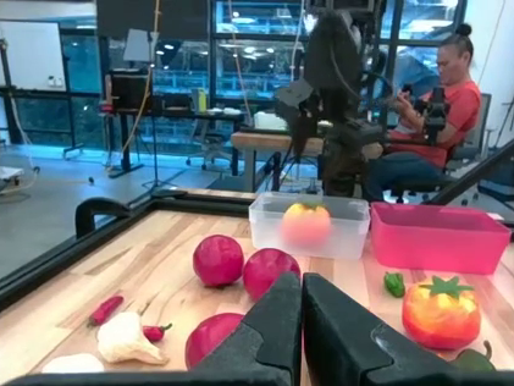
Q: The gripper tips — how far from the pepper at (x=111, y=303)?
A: 15.2 in
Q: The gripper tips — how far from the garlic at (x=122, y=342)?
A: 11.4 in
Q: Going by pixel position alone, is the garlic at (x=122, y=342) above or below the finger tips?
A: below
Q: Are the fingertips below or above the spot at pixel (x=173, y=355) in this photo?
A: above
